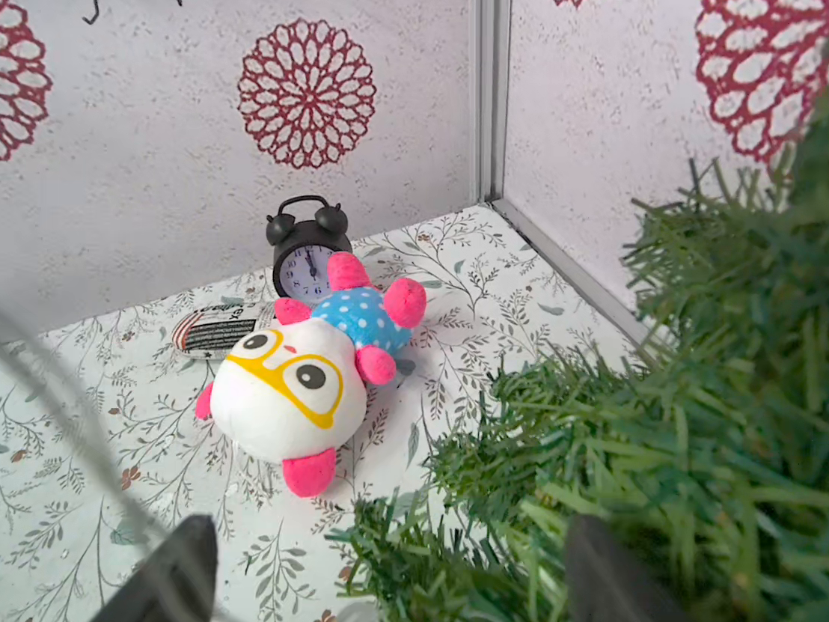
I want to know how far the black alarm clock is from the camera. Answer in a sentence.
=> The camera is 52.0 centimetres from the black alarm clock.
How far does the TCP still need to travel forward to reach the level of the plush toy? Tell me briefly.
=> About 22.6 centimetres along the axis.
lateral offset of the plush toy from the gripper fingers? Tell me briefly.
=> Around 8.1 centimetres to the left.
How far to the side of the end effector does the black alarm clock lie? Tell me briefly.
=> Estimate: 9.3 centimetres to the left.
